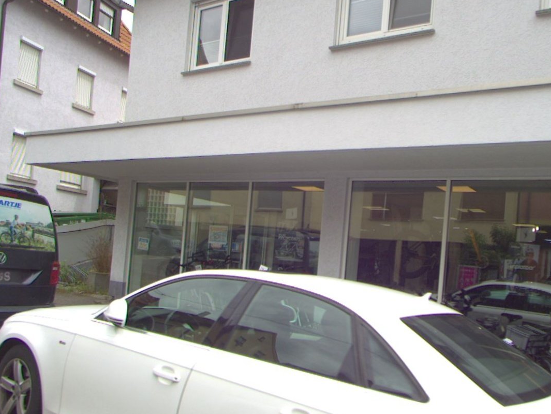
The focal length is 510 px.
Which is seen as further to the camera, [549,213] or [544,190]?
[549,213]

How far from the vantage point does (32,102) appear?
1858 centimetres

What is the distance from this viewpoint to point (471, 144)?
4.80 meters

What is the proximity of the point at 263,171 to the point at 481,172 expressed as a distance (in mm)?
3226

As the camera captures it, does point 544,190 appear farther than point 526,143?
Yes

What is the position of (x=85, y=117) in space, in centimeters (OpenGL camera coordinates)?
(-721, 324, -2073)

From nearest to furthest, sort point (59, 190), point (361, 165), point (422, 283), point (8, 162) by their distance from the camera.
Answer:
point (361, 165) → point (422, 283) → point (8, 162) → point (59, 190)

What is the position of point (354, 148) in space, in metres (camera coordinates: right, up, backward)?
(0.87, 0.61, -5.58)

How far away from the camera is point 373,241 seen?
2523 centimetres

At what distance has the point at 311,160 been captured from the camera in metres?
6.61

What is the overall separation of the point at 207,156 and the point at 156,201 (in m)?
12.2

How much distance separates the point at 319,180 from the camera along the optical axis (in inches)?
299

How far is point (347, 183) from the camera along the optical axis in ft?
23.8

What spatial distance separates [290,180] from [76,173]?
183 inches

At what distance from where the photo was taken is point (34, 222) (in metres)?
6.27

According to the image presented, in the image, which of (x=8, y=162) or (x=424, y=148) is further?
(x=8, y=162)

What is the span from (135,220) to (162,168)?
1839mm

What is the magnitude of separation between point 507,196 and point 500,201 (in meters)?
0.86

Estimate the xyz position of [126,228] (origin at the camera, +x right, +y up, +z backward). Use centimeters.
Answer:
(-283, -41, -1013)

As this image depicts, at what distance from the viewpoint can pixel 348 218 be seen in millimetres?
7226

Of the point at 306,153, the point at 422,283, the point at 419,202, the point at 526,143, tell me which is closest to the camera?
the point at 526,143

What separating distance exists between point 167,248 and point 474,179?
11.7m

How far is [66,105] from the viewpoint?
1986 cm
